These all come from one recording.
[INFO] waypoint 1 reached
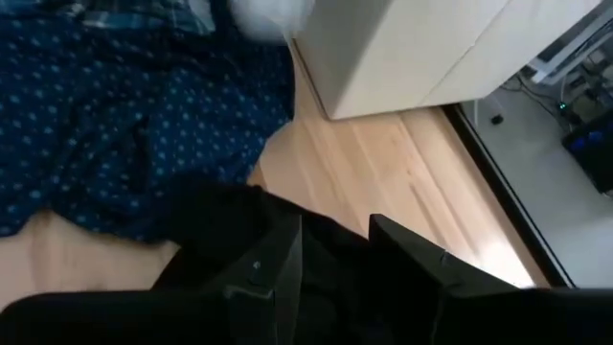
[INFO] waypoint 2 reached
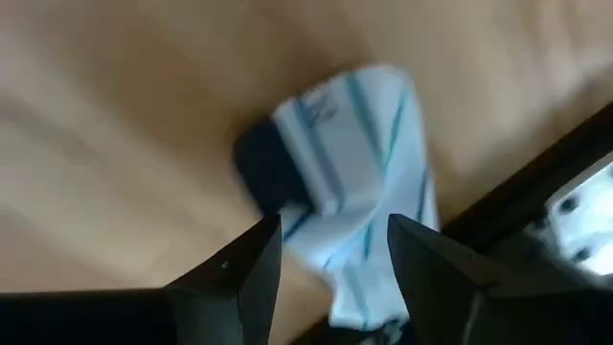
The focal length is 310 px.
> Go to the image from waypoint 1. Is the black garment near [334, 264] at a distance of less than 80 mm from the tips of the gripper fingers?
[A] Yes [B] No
B
